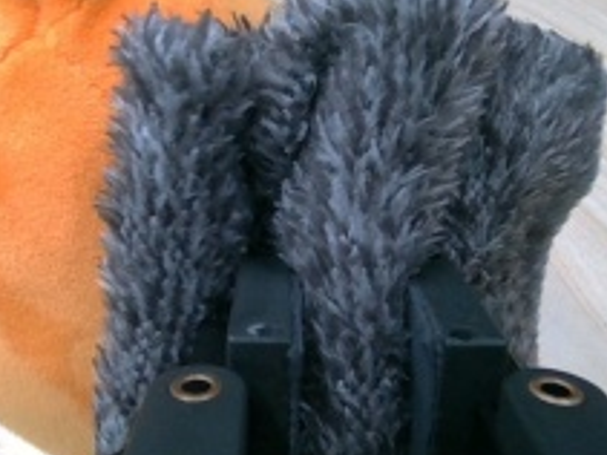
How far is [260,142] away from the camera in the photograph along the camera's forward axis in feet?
0.284

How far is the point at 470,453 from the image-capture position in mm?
77

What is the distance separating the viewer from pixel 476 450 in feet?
0.252

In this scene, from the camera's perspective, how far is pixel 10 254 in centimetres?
12.0

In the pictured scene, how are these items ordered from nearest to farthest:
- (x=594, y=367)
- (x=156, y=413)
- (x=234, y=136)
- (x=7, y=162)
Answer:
(x=156, y=413) < (x=234, y=136) < (x=7, y=162) < (x=594, y=367)

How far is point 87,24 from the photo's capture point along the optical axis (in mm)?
123

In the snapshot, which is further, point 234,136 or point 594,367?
point 594,367

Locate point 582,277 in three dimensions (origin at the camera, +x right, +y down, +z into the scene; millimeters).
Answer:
(97, 18, 221)

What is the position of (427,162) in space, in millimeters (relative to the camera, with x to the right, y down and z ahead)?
(16, -9, 85)

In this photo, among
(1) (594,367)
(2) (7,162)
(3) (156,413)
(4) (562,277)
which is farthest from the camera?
(4) (562,277)

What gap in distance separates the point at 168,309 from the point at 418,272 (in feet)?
0.116

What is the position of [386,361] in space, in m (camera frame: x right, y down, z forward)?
(0.011, 0.018, 0.083)

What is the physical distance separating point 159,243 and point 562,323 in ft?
0.542

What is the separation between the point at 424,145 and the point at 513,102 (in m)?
0.018

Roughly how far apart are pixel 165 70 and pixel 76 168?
50 millimetres

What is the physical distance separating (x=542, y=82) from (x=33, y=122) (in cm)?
9.1

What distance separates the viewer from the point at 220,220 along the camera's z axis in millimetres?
87

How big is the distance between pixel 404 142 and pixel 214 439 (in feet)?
0.146

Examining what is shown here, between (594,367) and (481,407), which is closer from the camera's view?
(481,407)

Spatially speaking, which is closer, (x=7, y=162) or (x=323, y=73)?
(x=323, y=73)

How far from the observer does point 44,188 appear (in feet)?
0.390

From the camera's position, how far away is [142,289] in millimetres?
86

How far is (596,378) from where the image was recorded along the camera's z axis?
0.636 ft
